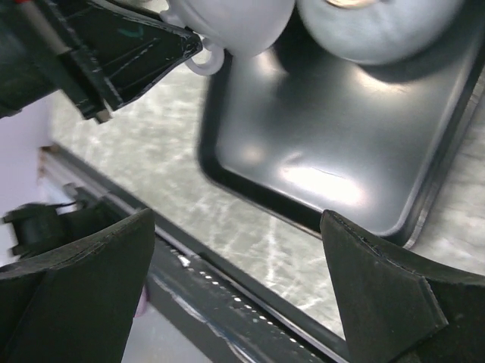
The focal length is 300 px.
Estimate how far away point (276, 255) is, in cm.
32.4
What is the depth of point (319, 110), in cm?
27.5
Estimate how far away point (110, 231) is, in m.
0.11
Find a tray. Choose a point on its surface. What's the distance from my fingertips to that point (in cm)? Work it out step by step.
Where the fingertips would meet: at (237, 217), depth ≈ 14.9 cm
Tray: at (308, 132), depth ≈ 28.3 cm
Ahead = object depth - fingertip depth = 28.3 - 14.9 = 13.4 cm
Right of the fingertips ≈ 6.3 cm
Down from the fingertips ≈ -6.4 cm
Straight-line distance = sqrt(ahead^2 + right^2 + down^2) = sqrt(13.4^2 + 6.3^2 + (-6.4)^2) = 16.1 cm
